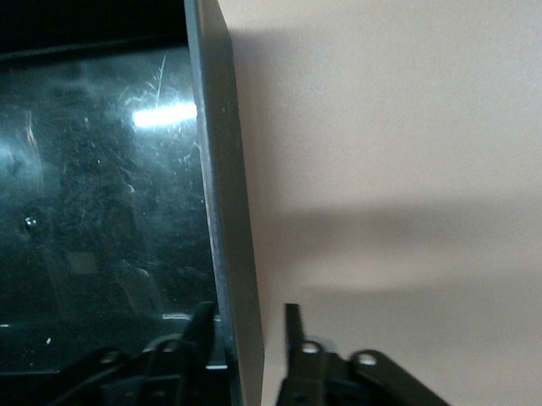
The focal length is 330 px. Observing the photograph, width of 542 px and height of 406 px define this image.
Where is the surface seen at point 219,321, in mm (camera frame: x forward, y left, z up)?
(214, 35, -77)

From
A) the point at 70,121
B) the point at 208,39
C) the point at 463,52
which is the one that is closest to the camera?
the point at 208,39

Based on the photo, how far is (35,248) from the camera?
232 mm

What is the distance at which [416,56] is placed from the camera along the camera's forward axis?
19.3 centimetres

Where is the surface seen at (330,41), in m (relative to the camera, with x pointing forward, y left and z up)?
(0.197, -0.035, 0.099)

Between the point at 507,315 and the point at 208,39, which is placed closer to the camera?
the point at 208,39

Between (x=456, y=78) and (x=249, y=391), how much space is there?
7.89 inches

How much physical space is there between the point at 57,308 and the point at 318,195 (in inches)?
8.07

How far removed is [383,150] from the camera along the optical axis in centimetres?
20.0

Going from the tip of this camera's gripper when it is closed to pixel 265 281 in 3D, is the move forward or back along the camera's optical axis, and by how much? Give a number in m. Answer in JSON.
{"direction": "forward", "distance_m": 0.053}

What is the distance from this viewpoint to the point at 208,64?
4.49 inches

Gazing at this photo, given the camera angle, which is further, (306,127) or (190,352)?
(306,127)

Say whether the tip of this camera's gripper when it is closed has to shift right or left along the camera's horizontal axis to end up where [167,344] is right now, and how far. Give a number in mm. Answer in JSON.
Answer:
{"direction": "left", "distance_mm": 28}

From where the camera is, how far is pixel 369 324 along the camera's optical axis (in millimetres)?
212

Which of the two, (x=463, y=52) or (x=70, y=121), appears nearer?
(x=463, y=52)

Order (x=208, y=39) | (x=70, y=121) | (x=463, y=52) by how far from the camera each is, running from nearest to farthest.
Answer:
(x=208, y=39)
(x=463, y=52)
(x=70, y=121)

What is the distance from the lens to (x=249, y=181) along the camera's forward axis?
0.693 feet

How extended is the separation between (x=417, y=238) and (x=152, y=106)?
7.39 inches

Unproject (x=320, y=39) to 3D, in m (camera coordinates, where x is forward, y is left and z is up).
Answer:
(0.198, -0.029, 0.100)

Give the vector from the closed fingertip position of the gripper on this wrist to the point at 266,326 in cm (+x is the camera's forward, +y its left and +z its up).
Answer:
(5.6, -0.6, -2.2)

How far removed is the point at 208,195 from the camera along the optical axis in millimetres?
110

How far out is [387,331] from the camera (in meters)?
0.211

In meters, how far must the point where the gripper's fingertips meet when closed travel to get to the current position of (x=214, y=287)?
0.065

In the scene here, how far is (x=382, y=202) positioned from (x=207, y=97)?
0.136 m

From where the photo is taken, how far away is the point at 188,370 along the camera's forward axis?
0.115 meters

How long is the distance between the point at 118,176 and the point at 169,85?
7.0 centimetres

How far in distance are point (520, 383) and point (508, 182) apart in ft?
0.418
